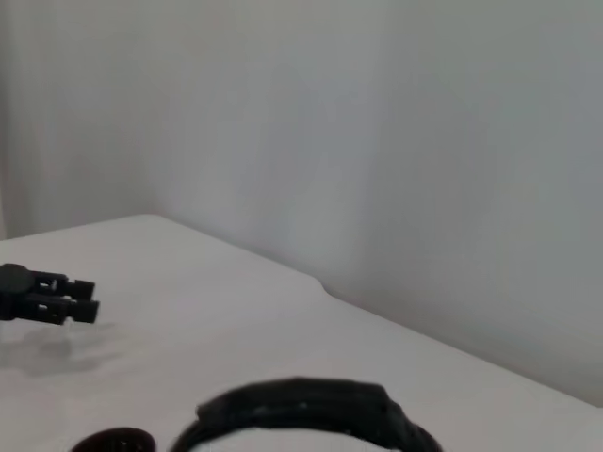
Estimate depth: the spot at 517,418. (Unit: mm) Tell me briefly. Close to 438 mm.
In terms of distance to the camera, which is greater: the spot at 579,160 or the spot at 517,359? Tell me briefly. The spot at 517,359, by depth.
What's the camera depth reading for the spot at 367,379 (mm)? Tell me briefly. It's about 485 mm away.
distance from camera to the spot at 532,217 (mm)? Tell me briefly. Its depth is about 494 mm.
